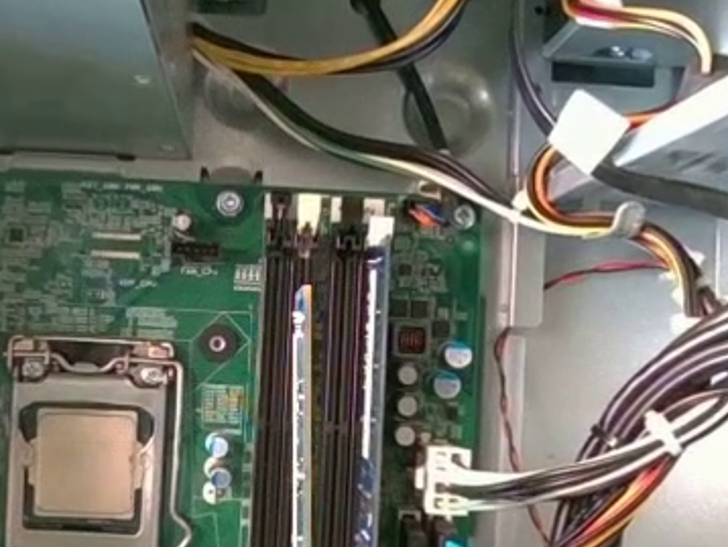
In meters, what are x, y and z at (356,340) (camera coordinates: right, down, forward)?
(-0.002, 0.020, 0.237)

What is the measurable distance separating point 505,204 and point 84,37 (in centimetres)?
13.5

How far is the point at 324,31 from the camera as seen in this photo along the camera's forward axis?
10.62 inches

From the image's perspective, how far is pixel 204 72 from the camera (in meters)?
0.262

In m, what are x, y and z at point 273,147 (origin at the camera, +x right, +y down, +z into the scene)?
(-0.030, -0.041, 0.263)

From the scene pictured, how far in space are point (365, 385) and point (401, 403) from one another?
0.014 m

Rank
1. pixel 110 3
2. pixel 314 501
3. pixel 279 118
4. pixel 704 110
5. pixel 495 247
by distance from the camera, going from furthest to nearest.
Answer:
pixel 495 247
pixel 279 118
pixel 314 501
pixel 704 110
pixel 110 3

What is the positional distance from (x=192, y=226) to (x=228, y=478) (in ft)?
0.254

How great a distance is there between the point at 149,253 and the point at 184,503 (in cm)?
7.8

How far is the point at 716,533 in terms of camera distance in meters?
0.283

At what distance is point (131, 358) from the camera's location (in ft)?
0.774

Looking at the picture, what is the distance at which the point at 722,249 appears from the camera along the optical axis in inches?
8.88

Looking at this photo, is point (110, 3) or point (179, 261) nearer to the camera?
point (110, 3)

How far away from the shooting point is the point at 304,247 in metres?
0.242

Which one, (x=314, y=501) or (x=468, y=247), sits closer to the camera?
(x=314, y=501)

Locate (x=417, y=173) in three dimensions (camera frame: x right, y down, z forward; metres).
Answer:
(0.016, -0.030, 0.253)

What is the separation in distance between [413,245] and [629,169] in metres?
0.075

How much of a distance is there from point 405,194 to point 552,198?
0.144 feet

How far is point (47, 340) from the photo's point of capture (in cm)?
23.4

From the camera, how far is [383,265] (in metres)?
0.228

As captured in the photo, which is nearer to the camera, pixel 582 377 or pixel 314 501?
pixel 314 501

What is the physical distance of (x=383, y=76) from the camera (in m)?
0.271

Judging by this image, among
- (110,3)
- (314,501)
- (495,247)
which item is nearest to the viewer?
(110,3)
